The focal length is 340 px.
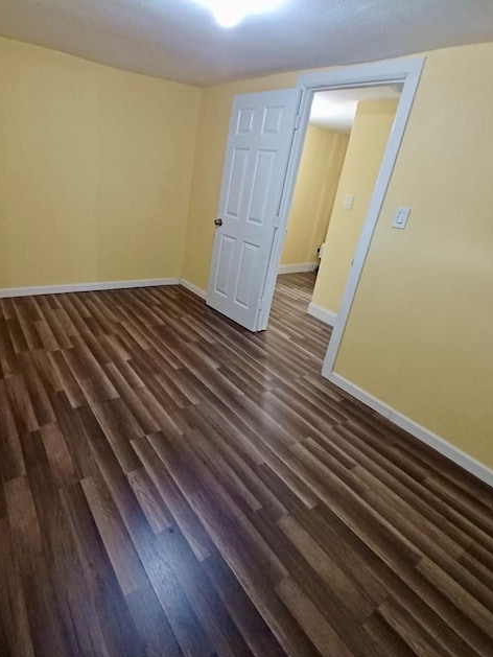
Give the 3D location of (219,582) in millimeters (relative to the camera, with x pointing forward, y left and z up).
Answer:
(1340, 113, -957)

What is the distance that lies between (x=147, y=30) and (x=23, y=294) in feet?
8.41

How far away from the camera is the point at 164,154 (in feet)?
12.0

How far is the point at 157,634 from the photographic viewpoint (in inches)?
45.4

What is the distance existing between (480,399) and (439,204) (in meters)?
1.18

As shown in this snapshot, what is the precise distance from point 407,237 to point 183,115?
2.81 metres

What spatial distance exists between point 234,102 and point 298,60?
95 centimetres

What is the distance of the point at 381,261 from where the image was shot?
248cm

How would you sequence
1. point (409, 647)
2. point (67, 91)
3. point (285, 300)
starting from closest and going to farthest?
point (409, 647) < point (67, 91) < point (285, 300)

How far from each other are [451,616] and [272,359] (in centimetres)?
186

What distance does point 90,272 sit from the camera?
3.63m

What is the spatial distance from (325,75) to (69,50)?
2.12 metres

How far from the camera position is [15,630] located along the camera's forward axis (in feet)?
3.48

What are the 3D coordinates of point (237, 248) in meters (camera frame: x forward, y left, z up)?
(3.44, 0.11, 0.83)

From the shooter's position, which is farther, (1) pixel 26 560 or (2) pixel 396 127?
(2) pixel 396 127

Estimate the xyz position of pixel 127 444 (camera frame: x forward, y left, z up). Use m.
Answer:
(1.83, 0.66, -0.63)

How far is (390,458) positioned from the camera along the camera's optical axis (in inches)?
87.5

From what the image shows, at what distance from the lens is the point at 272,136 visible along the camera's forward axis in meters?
2.94

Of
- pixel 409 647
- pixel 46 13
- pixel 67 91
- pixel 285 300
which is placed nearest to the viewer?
pixel 409 647

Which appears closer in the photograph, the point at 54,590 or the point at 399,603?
the point at 54,590

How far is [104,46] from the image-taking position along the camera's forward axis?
2434mm

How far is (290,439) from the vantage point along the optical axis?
2171 mm

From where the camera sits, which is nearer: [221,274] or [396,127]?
[396,127]
